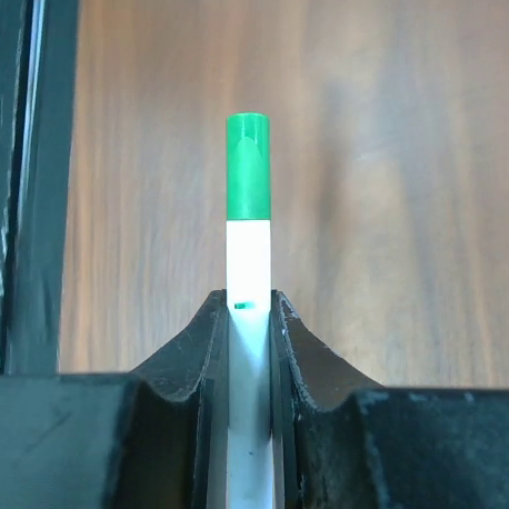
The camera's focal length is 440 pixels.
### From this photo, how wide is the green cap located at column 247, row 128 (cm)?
1.2 centimetres

